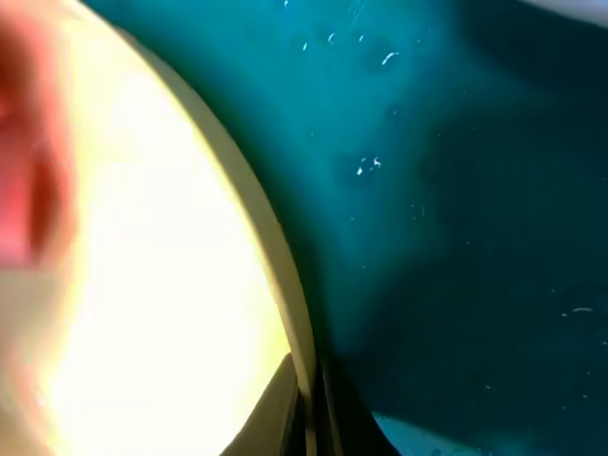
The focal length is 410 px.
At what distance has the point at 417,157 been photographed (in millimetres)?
79

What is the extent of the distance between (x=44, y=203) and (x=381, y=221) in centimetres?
10.0

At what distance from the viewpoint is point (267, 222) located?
0.298ft

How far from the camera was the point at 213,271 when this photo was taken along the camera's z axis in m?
0.10

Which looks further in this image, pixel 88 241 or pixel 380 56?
pixel 88 241

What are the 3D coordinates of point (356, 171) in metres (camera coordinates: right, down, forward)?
(0.011, -0.012, 0.085)

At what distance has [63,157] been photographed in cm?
11.5

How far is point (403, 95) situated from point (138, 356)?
0.10 m

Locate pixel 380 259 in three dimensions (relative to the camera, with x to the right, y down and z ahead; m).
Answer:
(0.016, 0.007, 0.087)

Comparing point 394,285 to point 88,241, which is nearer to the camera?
point 394,285

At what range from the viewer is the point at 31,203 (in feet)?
0.39

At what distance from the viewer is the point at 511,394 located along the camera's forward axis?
79 millimetres

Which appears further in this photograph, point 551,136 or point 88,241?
point 88,241

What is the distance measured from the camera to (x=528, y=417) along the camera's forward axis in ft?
0.26

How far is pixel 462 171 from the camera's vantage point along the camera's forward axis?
7.6cm

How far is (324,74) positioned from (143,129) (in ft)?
0.16

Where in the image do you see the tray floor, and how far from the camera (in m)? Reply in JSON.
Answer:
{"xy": [517, 228], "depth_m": 0.073}

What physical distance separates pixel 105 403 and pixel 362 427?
0.11 m
